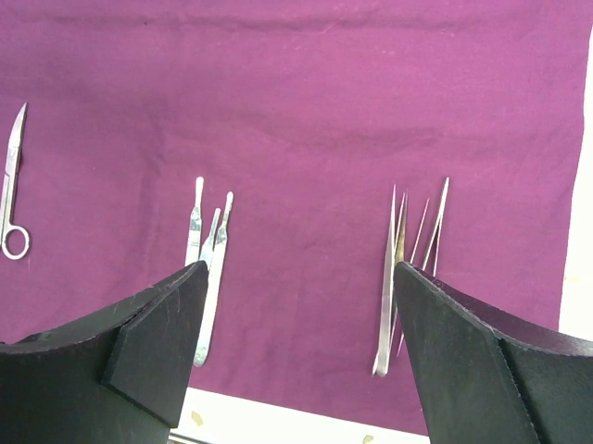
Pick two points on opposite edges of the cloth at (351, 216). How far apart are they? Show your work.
True span ≈ 43.5 cm
Endpoints: (14, 216), (568, 216)
Span in pixels = 568 − 14 = 554 px
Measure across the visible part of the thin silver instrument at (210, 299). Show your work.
True span ≈ 13.5 cm
Endpoints: (199, 365), (230, 192)
Span in pixels = √((230 − 199)² + (365 − 192)²) = 176 px
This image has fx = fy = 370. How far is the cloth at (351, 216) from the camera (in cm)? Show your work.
Distance from the camera = focal length × true span / span in pixels = 370 × 43.5 / 554 = 29.1 cm
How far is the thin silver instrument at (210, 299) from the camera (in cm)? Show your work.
Distance from the camera = focal length × true span / span in pixels = 370 × 13.5 / 176 = 28.4 cm
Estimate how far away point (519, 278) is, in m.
0.250
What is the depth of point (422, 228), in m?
0.260
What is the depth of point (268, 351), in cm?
27.3
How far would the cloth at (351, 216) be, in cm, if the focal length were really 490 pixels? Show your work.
Distance from the camera = focal length × true span / span in pixels = 490 × 43.5 / 554 = 38.5 cm
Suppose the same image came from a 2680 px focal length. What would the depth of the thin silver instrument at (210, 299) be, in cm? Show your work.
Distance from the camera = focal length × true span / span in pixels = 2680 × 13.5 / 176 = 205.6 cm
